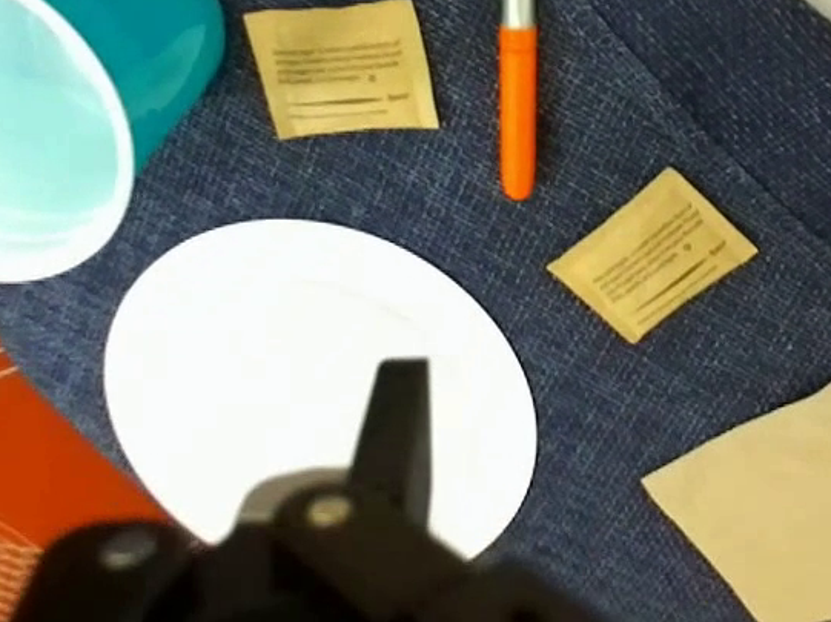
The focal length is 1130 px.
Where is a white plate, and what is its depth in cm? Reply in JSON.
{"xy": [269, 312], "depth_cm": 47.2}
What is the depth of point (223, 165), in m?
0.443
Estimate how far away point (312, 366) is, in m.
0.482
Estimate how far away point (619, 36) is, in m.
0.392
